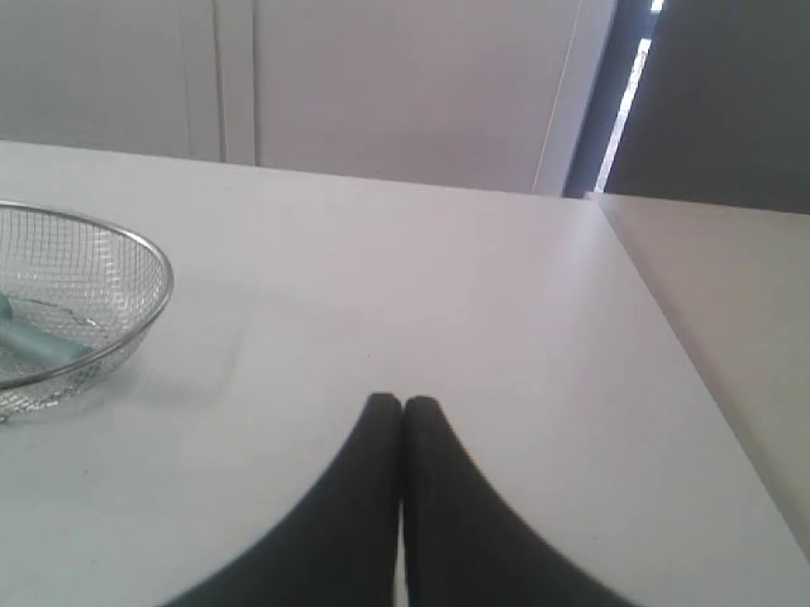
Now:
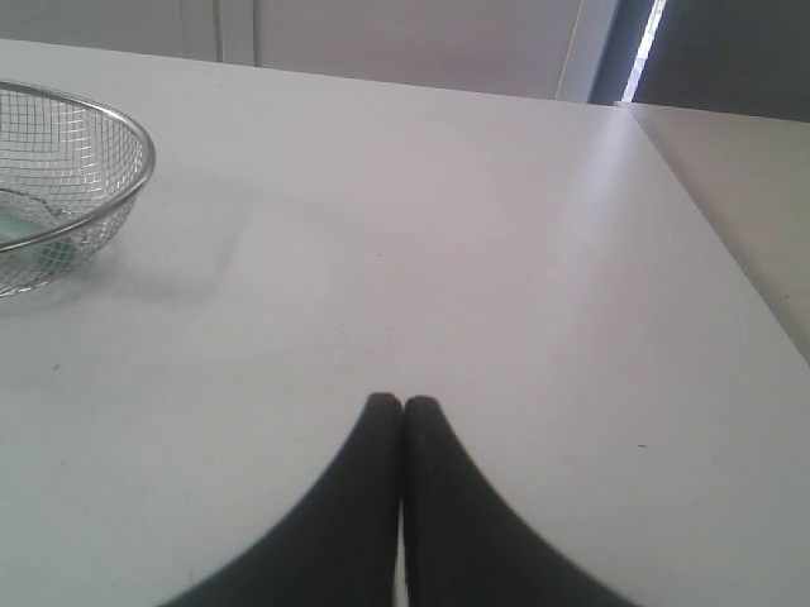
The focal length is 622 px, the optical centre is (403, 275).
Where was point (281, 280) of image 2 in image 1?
[282, 383]
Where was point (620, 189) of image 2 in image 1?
[587, 285]
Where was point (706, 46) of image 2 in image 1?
[670, 139]
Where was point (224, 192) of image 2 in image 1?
[231, 297]
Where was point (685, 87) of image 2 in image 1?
[652, 175]
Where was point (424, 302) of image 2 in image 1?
hidden
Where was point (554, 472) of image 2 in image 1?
hidden
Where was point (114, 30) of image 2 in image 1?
[128, 129]
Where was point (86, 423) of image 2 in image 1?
[114, 527]
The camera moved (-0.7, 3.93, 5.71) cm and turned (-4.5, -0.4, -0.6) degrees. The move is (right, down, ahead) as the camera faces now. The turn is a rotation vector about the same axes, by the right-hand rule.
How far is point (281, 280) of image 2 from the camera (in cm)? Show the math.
Same point in image 1: (282, 383)
Lens distortion: small
Corrected for the turn = (282, 383) rotated by (4.5, 0.4, 0.6) degrees = (287, 332)
Disparity in y = 332 − 280 = 52 px
Pixels from centre = 332 − 275 = 57 px
Depth = (focal length × move down − pixels from centre × move ahead) ÷ disparity = (622 × 3.93 − 57 × 5.71) ÷ 52 = (2444.46 − 325.47) ÷ 52 = 2118.99 ÷ 52 = 40.7 cm
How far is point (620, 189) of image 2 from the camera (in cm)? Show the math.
Same point in image 1: (587, 285)
Lens distortion: small
Corrected for the turn = (587, 285) rotated by (4.5, 0.4, 0.6) degrees = (592, 238)
Disparity in y = 238 − 189 = 49 px
Pixels from centre = 238 − 275 = -37 px
Depth = (focal length × move down − pixels from centre × move ahead) ÷ disparity = (622 × 3.93 − (-37) × 5.71) ÷ 49 = (2444.46 − (-211.27)) ÷ 49 = 2655.73 ÷ 49 = 54.2 cm
